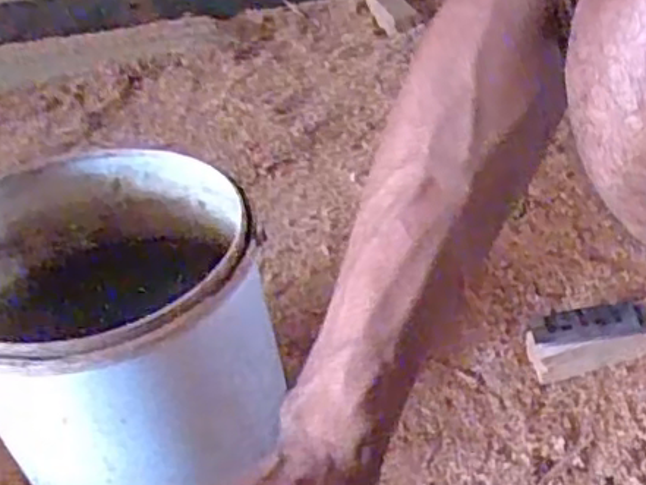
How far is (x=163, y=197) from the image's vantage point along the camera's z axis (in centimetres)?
58.0

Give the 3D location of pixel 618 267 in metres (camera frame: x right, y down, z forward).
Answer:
(0.254, 0.020, 0.672)

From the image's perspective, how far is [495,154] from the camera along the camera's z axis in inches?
13.92

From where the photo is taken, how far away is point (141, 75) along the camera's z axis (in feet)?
3.485

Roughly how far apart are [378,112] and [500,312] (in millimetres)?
380

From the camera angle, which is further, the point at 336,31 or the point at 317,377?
the point at 336,31

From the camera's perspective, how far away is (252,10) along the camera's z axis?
3.843 feet

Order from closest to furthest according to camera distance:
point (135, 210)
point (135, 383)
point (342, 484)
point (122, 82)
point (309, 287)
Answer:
point (342, 484), point (135, 383), point (135, 210), point (309, 287), point (122, 82)

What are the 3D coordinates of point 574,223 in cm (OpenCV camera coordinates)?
(23.2, -1.9, 73.1)

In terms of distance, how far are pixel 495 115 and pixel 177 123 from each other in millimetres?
704

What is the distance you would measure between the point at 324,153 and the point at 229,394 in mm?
448

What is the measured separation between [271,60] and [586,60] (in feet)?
2.760

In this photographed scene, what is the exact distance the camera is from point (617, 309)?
59.2 centimetres

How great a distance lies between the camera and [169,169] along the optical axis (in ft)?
1.867

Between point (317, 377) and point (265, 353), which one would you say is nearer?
point (317, 377)

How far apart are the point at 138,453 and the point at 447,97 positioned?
0.893 ft

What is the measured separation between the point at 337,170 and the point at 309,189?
0.128ft

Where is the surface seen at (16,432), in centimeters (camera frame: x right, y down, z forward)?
(-16.3, 10.6, 49.5)

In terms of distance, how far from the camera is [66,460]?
50.1 centimetres

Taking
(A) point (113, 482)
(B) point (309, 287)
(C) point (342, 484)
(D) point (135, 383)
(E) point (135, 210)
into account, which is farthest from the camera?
(B) point (309, 287)

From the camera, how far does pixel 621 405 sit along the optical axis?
0.570m

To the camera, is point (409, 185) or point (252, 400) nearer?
point (409, 185)

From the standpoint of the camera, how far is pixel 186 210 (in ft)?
1.918
